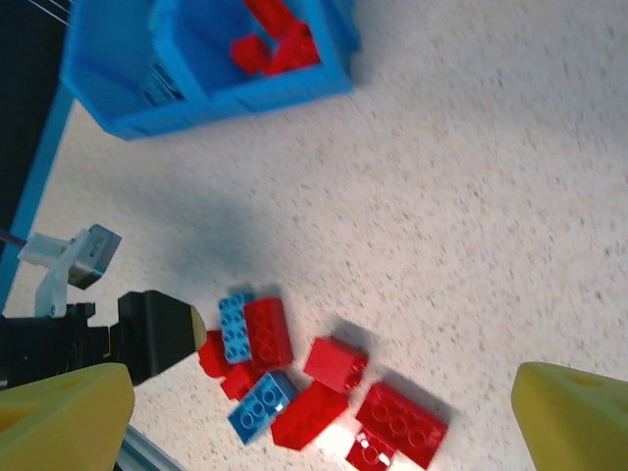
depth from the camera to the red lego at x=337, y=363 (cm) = 30.8
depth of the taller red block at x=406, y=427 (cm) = 28.7
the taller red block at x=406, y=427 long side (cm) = 6.1
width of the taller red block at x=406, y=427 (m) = 0.036
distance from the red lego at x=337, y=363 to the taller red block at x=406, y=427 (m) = 0.069
